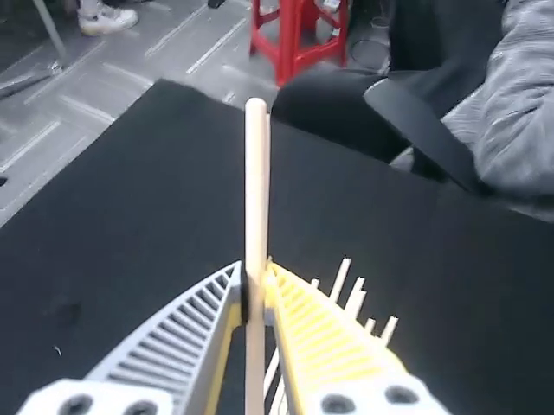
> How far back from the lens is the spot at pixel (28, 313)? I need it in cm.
The depth is 37.1 centimetres.
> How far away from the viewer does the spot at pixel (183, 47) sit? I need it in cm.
Around 165.9 centimetres.
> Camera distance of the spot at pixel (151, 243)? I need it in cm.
The camera is 40.8 centimetres from the spot at pixel (151, 243).
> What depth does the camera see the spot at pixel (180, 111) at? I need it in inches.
The camera is 19.9 inches from the spot at pixel (180, 111).
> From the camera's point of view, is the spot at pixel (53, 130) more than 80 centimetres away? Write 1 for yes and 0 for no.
1
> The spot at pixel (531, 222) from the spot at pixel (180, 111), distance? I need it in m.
That's roughly 0.421 metres.
